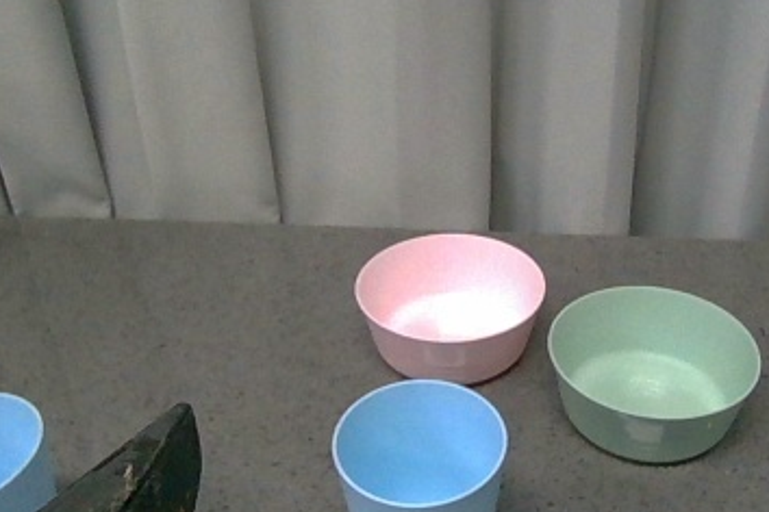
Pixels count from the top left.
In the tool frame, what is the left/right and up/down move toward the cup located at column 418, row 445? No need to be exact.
left 0.03 meters / down 0.23 meters
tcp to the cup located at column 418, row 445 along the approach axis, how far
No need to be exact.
around 0.24 meters
